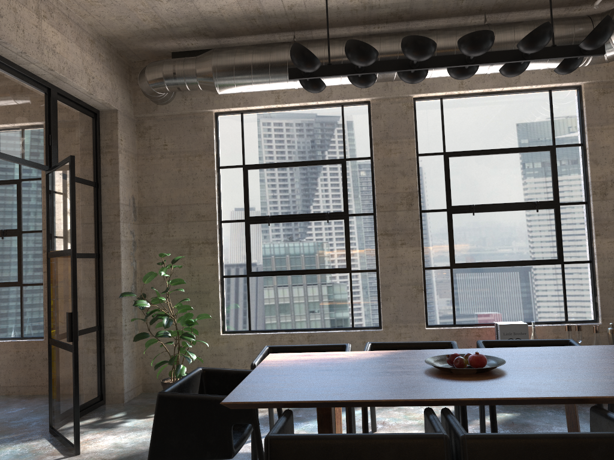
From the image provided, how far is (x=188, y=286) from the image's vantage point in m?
5.99

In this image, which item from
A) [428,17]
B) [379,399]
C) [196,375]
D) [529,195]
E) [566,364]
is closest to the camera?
[379,399]

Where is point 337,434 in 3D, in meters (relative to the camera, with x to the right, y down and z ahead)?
(0.12, 0.78, 2.02)

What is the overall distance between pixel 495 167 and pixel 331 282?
7.14ft

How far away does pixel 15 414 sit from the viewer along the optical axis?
208 inches

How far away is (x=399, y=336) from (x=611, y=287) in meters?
2.24

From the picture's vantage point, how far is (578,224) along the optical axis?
5637mm

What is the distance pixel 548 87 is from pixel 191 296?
14.8ft

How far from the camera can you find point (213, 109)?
6013 millimetres

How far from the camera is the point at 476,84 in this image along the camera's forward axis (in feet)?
18.7

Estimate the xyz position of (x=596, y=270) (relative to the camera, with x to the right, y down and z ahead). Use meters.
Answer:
(3.02, 0.42, 5.55)

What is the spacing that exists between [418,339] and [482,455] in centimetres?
381

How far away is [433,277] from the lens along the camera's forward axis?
227 inches

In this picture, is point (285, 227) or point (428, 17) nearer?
point (428, 17)

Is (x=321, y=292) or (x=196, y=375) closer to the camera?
(x=196, y=375)

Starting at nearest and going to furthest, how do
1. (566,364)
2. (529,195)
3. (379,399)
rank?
1. (379,399)
2. (566,364)
3. (529,195)

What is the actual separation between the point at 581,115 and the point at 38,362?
6638mm

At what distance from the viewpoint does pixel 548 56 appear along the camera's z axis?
3.04m

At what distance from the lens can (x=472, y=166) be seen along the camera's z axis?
5790 mm

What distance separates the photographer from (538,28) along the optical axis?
2782 millimetres

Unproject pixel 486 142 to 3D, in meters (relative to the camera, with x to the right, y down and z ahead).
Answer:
(1.95, -0.96, 5.79)

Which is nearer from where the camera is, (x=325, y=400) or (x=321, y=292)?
(x=325, y=400)

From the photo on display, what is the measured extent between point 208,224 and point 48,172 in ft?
5.93
